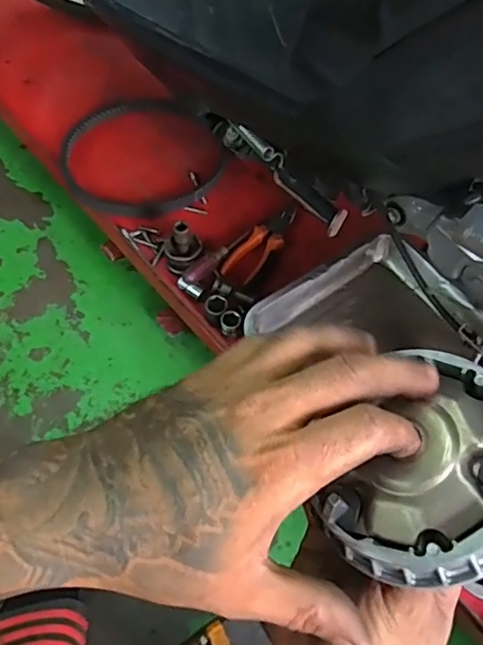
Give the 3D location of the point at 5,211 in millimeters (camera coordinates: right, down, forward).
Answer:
(-441, -207, 1014)

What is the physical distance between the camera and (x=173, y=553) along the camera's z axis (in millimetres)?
204

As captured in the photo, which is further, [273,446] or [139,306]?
[139,306]

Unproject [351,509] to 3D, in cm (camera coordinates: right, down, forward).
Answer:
(5.1, 8.7, 25.5)

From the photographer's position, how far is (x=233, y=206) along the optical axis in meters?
0.857

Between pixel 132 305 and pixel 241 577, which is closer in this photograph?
pixel 241 577

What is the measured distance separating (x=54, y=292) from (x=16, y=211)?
20.4 centimetres

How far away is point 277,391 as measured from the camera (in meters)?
0.224

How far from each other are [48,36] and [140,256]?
1.742 feet

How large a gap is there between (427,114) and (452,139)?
0.022m

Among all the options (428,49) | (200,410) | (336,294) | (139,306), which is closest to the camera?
(200,410)

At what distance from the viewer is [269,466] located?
0.204 meters

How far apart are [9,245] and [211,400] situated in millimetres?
866

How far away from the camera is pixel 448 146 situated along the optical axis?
327mm

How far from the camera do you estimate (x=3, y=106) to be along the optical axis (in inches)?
40.49

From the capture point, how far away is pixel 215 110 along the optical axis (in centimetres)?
57.5

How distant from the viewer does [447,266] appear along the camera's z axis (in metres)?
0.522

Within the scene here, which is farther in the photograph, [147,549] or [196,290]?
[196,290]

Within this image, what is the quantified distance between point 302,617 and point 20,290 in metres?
0.829

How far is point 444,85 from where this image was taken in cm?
30.4

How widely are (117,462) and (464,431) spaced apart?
0.154 meters

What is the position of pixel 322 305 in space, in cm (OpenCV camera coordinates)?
(10.7, -2.2, 71.4)

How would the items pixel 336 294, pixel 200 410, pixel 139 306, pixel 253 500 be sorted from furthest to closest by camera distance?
pixel 139 306 > pixel 336 294 > pixel 200 410 > pixel 253 500
